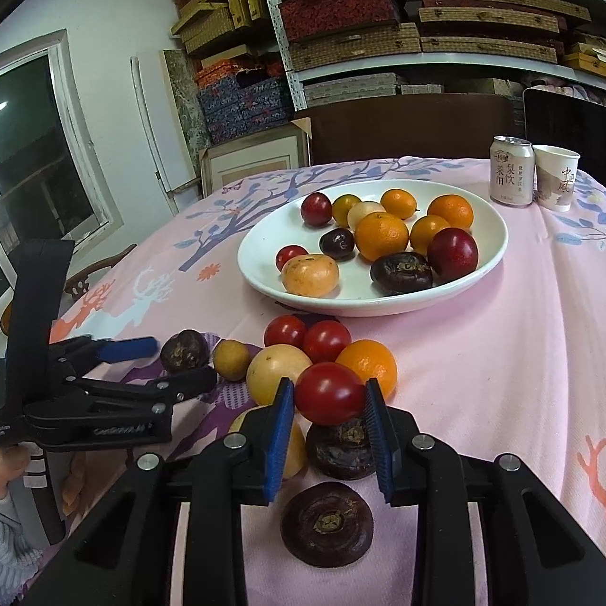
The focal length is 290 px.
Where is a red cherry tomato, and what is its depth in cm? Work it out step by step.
Location: (328, 393)
Edge pixels: (330, 362), (330, 426)
Span in pixels = 426 − 362 = 64 px
Physical span ≈ 2.8 cm
Distance = focal length × physical span ÷ span in pixels = 290 × 2.8 ÷ 64 = 12.7 cm
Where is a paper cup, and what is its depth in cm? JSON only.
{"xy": [556, 177], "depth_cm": 26.4}
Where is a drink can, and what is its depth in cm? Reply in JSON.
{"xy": [512, 171], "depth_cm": 28.9}
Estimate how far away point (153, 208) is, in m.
1.196
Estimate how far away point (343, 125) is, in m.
1.013
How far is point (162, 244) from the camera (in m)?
0.435
